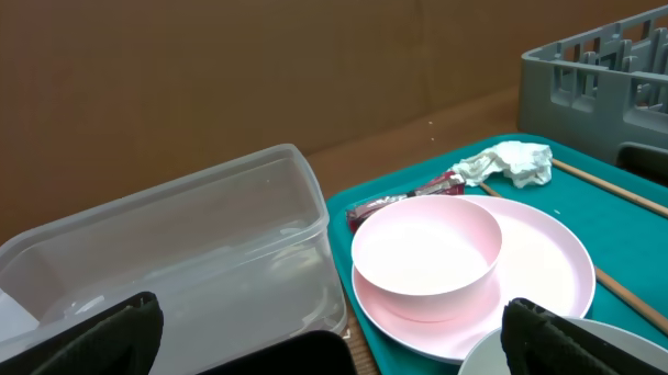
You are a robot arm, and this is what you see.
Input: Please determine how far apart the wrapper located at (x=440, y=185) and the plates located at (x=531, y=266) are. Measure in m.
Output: Roughly 0.128 m
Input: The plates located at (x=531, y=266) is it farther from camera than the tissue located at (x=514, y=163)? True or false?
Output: False
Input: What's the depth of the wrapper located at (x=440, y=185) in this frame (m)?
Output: Roughly 0.388 m
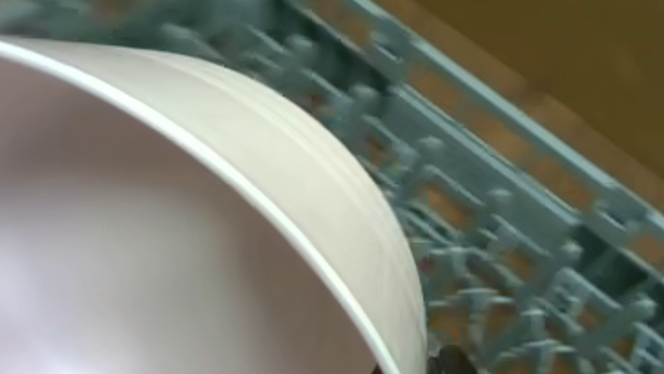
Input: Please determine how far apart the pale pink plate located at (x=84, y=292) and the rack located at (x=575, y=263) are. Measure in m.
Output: Roughly 0.331 m
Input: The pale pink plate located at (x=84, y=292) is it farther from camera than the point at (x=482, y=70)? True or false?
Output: False
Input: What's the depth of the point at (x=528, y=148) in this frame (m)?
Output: Roughly 0.371 m
